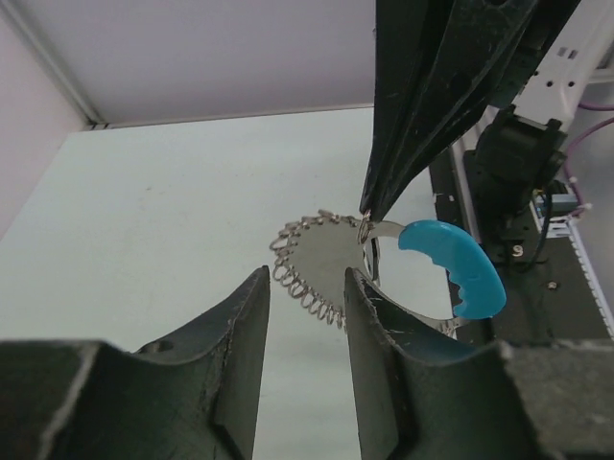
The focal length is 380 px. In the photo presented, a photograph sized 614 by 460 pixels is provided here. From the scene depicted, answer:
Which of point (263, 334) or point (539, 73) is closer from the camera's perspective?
point (263, 334)

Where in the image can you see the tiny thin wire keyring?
[365,228]

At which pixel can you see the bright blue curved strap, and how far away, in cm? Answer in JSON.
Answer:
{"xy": [451, 264], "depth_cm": 22.8}

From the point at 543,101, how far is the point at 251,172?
42.0 centimetres

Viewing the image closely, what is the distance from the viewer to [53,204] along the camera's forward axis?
65.0cm

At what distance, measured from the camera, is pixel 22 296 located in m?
0.547

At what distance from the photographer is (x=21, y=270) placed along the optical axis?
57.4 cm

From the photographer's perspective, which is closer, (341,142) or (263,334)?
(263,334)

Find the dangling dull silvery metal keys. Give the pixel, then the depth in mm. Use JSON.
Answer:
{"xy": [321, 251], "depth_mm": 201}

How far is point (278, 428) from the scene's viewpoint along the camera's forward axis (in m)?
0.398

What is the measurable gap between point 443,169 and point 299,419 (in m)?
0.411

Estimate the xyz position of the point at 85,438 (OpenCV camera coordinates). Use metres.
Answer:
(-0.021, 0.020, 0.035)

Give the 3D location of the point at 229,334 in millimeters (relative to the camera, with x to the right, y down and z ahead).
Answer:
(-18, 23, 84)

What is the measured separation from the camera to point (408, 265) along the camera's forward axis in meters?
0.489

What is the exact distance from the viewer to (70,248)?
587 mm

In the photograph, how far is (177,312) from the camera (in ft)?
1.630

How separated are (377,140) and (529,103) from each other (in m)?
0.314

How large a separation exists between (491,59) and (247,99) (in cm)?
70.5

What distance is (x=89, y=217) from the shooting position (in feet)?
2.040

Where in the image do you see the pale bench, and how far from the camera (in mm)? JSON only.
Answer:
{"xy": [144, 240], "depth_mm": 577}

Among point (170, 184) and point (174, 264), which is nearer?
point (174, 264)
